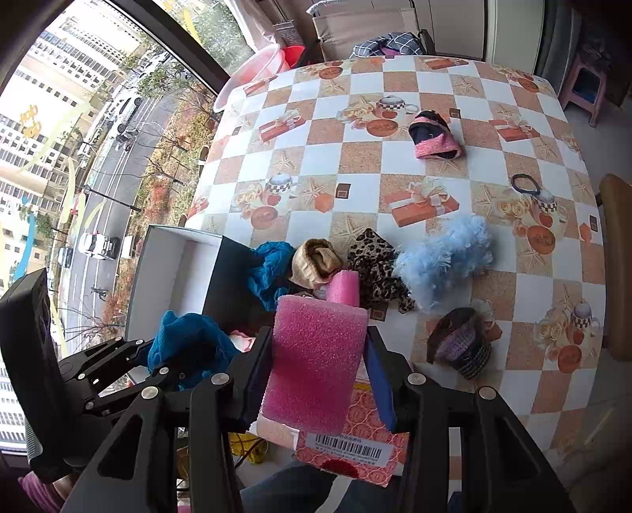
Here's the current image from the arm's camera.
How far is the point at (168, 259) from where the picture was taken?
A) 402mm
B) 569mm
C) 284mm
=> A)
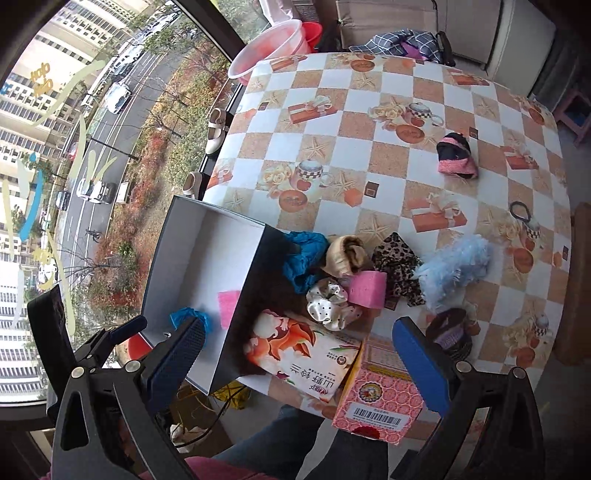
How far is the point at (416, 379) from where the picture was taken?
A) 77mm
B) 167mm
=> A)
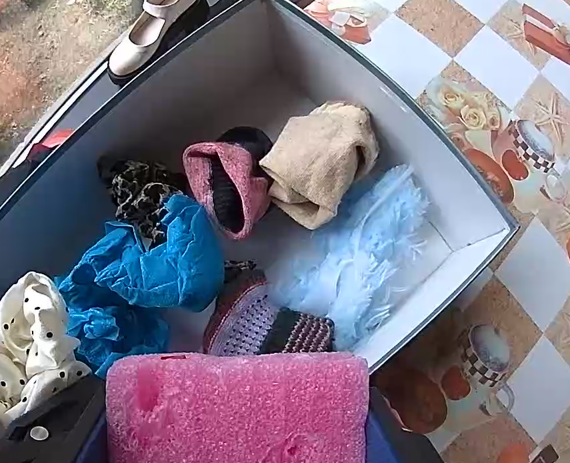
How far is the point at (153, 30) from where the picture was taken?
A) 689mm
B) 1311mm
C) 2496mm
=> A)
